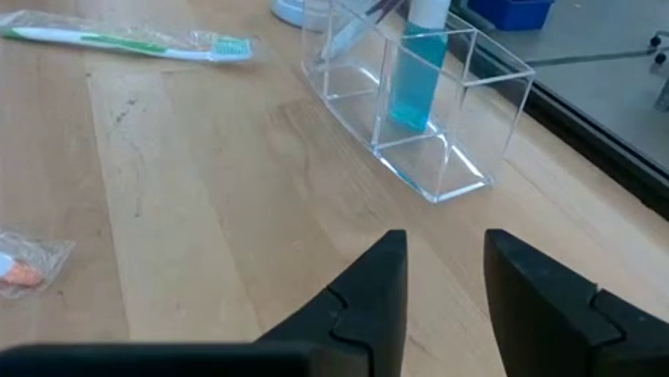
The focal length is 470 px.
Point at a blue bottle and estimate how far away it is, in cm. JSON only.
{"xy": [415, 79], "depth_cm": 31.4}
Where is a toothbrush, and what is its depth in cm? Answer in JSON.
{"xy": [230, 50], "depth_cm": 36.8}
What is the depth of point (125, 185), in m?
0.250
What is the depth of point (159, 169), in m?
0.265
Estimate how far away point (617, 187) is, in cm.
32.5
